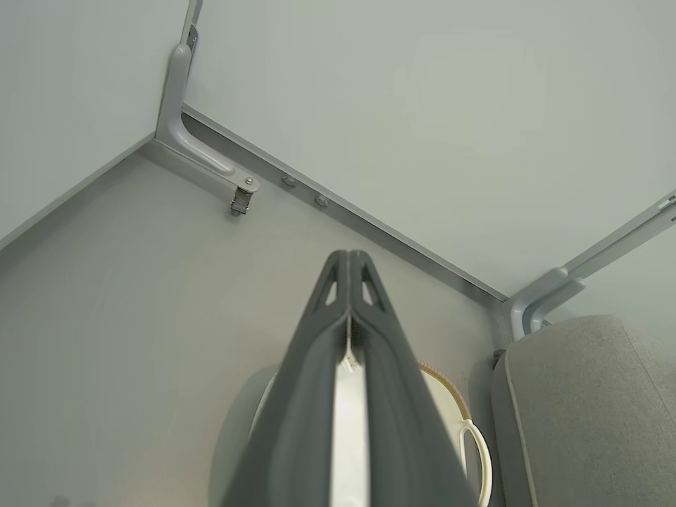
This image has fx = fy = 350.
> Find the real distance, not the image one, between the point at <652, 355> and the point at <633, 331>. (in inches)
2.1 inches
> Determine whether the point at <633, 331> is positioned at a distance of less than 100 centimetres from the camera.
yes
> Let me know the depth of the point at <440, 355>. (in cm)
79.1 centimetres
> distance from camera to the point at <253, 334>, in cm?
60.0 centimetres
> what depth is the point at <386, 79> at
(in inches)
26.2 inches
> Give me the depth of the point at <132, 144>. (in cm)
61.6 centimetres
